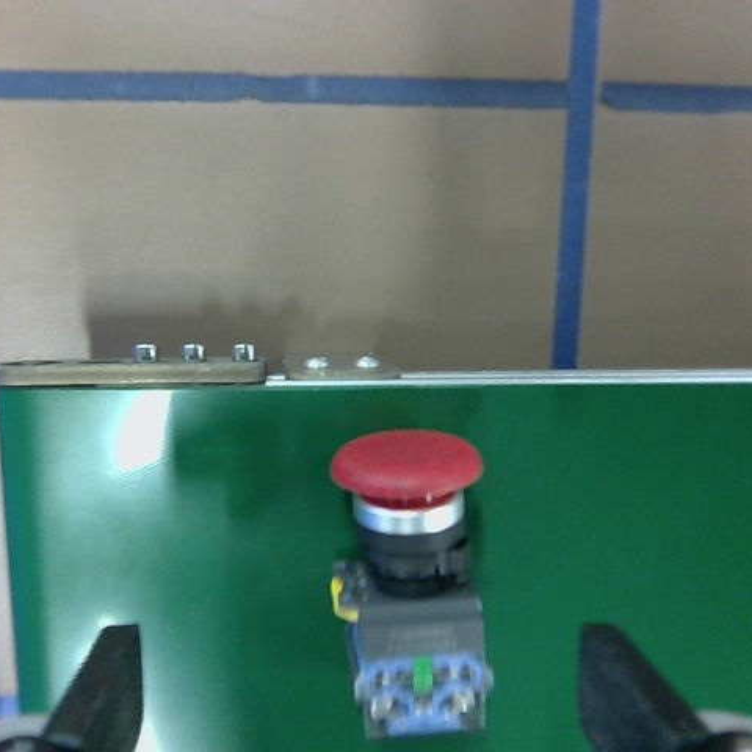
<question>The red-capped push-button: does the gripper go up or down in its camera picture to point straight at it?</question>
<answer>up</answer>
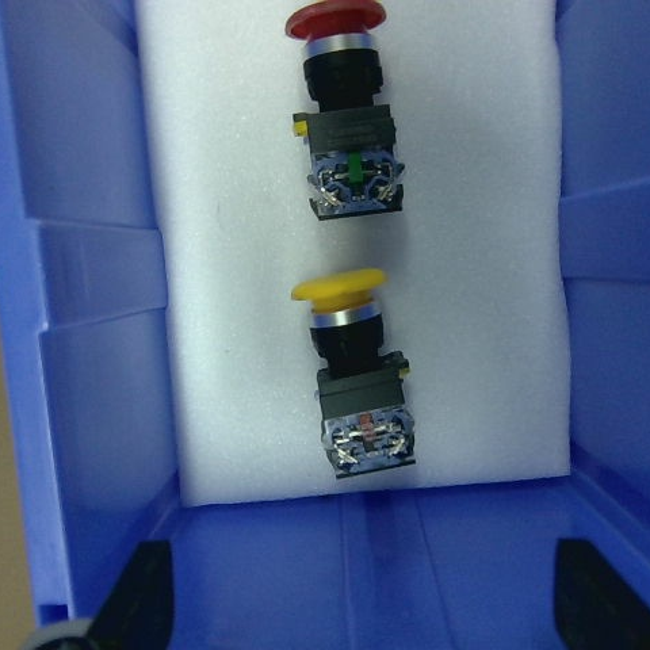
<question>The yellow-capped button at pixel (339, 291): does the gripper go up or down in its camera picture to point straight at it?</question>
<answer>up</answer>
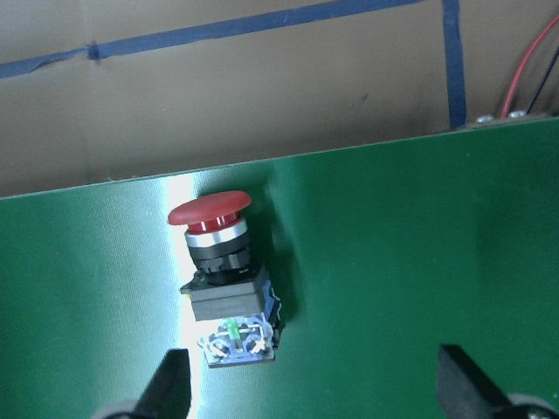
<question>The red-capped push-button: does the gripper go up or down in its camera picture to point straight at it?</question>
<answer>up</answer>
